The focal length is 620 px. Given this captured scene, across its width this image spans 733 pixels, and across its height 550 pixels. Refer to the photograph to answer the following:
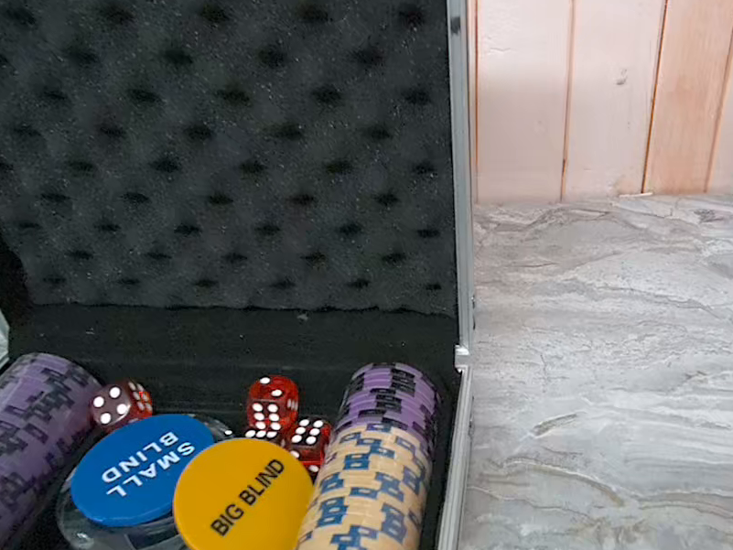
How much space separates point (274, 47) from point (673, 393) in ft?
0.741

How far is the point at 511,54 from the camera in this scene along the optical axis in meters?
0.441

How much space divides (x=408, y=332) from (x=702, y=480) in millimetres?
143

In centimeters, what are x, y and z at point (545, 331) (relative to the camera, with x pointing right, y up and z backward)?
(10.2, -3.0, -33.5)

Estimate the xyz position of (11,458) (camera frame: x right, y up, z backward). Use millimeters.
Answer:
(-121, -63, -248)

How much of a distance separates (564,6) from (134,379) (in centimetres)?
34.4

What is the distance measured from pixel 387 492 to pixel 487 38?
1.098ft

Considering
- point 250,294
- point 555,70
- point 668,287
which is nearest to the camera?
point 250,294

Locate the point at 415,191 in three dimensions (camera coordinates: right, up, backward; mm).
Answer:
(21, 30, -249)

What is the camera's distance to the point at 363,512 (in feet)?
0.638

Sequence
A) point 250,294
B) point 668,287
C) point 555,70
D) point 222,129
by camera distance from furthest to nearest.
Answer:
point 555,70 > point 668,287 > point 250,294 > point 222,129

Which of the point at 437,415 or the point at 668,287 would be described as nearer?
the point at 437,415

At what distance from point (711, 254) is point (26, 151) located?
0.373 m

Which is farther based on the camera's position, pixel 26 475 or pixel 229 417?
pixel 229 417

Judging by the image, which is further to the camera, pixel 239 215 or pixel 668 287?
pixel 668 287

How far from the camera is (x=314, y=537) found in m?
0.192

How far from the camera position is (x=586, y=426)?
0.269 meters

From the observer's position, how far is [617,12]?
418 millimetres

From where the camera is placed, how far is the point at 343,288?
0.282 metres

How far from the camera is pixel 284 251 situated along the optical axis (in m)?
0.279

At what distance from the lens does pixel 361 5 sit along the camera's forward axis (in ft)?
0.739

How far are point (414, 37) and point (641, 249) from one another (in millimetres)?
249

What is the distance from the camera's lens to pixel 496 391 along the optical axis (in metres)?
0.298
